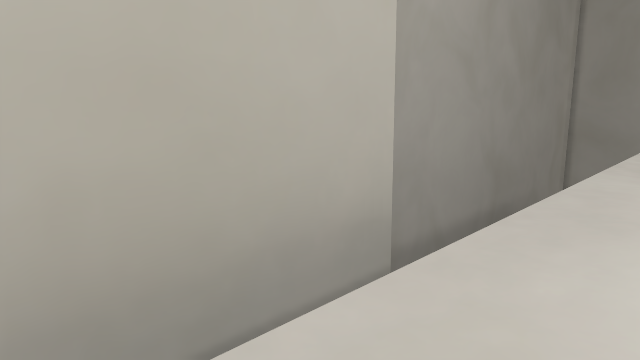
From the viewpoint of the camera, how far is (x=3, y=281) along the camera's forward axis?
9.22 inches

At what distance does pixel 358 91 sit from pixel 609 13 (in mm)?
2827

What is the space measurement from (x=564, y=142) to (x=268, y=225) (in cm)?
288.5

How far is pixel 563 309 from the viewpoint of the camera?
0.961ft

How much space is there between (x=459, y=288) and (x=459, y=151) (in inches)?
62.43

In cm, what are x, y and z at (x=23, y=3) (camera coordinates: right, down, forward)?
(-14.8, -8.8, 22.5)

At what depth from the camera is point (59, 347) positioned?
0.258 metres

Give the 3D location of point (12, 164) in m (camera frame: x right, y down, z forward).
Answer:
(-0.157, -0.008, 0.231)

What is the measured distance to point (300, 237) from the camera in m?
0.386

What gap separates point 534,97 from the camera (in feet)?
7.660

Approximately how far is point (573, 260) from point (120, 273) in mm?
348

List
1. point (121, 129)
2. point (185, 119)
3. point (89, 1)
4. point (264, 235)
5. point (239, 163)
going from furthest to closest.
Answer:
point (264, 235) → point (239, 163) → point (185, 119) → point (121, 129) → point (89, 1)

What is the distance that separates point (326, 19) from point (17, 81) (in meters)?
0.232

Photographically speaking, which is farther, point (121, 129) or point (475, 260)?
point (475, 260)

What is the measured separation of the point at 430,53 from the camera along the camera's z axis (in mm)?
1586

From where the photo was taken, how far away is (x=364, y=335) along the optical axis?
263mm

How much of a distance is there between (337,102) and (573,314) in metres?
0.239

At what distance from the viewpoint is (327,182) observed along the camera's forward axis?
402mm

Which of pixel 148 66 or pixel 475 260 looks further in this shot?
pixel 475 260

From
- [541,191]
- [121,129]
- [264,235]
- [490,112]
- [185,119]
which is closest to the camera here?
[121,129]

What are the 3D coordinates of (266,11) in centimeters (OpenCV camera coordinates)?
(-3.9, -12.3, 33.1)

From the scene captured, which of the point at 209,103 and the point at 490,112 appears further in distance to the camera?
the point at 490,112

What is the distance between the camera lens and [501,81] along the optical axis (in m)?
2.028
